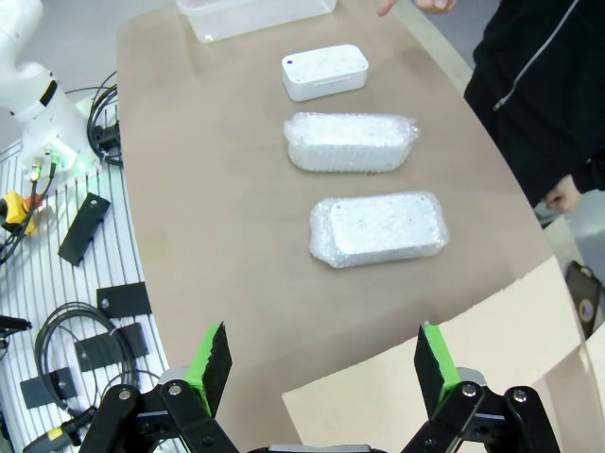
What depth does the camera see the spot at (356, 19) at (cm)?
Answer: 61.4
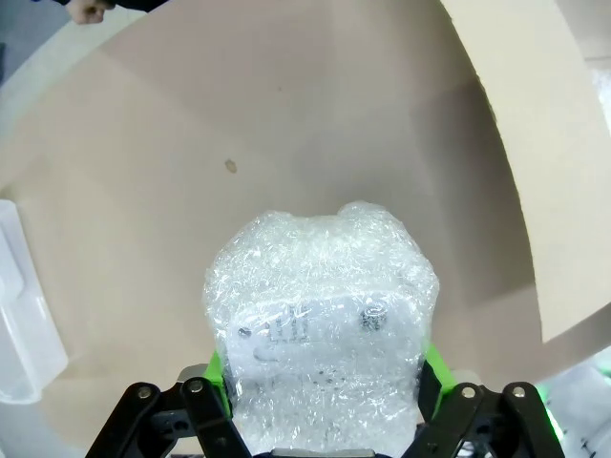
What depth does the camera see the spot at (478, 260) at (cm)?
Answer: 33.2
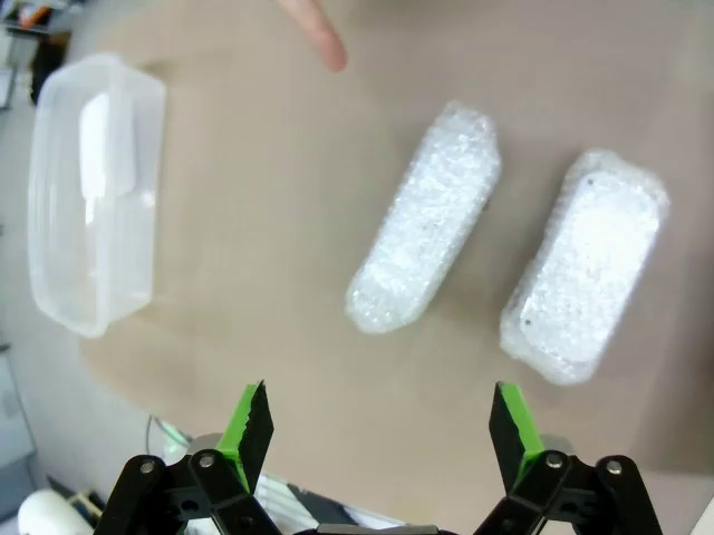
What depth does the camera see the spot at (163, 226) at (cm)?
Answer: 46.2
